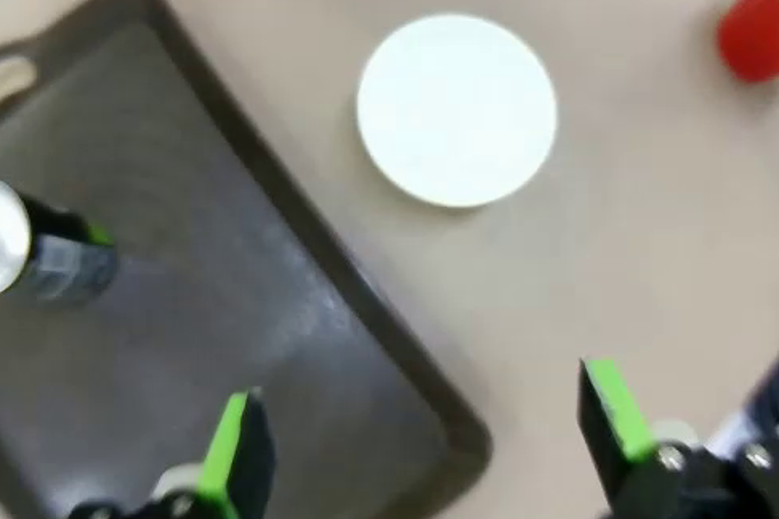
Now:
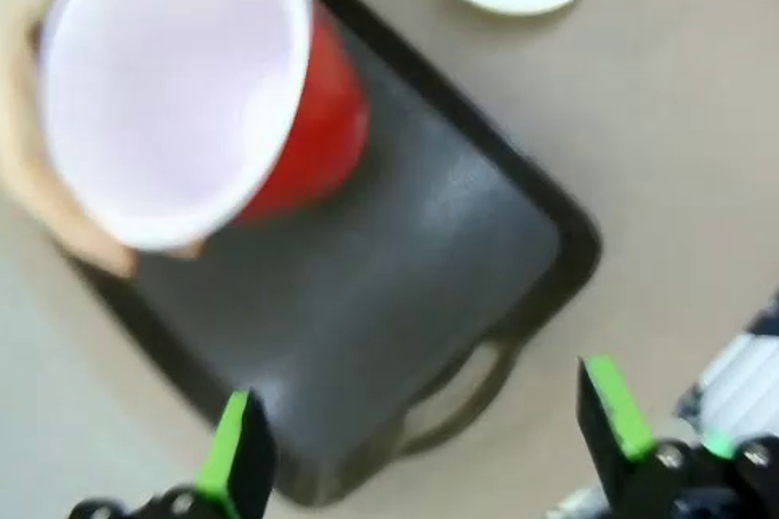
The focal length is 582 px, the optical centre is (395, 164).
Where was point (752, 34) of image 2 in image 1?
[671, 244]
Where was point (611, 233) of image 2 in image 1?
[501, 437]
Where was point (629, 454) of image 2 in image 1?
on the gripper
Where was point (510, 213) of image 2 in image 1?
[403, 407]
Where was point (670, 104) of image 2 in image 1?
[581, 310]
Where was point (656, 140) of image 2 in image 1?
[562, 345]
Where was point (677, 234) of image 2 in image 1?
[572, 438]
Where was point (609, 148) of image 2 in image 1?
[514, 350]
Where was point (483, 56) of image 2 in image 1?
[396, 241]
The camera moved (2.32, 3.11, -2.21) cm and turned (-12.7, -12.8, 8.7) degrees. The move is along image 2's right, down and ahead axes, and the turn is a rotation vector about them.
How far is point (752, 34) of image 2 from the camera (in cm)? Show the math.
Match in image 1: (671, 244)
Lens distortion: too large to triangulate
Depth ≈ 33.3 cm
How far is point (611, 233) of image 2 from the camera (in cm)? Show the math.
Match in image 1: (501, 437)
Lens distortion: too large to triangulate
Depth ≈ 34.9 cm
